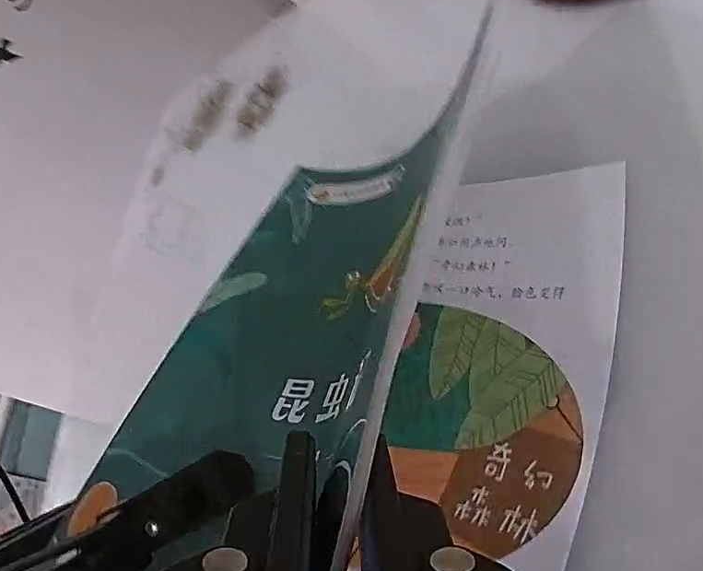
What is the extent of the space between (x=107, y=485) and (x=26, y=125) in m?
1.428

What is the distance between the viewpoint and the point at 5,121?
124.8cm

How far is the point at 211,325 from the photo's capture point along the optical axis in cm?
21.3

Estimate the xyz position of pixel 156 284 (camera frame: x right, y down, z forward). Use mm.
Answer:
(-176, -2, 492)

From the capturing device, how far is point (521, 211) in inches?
8.80

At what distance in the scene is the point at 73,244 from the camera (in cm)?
137.1

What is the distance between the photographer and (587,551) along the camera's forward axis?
0.154 m

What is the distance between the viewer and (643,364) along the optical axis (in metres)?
0.165

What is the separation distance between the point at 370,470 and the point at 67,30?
5.490 ft

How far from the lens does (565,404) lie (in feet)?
0.590

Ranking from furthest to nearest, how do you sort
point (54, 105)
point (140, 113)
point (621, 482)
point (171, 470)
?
point (140, 113), point (54, 105), point (171, 470), point (621, 482)

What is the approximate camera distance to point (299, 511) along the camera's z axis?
0.301 ft

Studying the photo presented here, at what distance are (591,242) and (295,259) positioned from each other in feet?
0.357

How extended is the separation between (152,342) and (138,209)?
0.232m

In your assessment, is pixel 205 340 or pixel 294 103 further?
pixel 294 103

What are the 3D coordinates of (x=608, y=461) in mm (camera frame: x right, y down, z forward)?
(83, 55, 162)

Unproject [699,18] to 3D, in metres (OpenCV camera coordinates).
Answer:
(0.145, -0.111, 0.184)

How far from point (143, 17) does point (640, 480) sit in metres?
1.771

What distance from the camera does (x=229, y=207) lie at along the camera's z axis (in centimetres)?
43.1

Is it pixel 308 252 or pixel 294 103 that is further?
pixel 294 103

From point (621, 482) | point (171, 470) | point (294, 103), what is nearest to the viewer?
point (621, 482)

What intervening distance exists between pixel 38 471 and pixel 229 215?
1329 millimetres

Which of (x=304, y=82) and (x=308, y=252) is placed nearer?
(x=308, y=252)
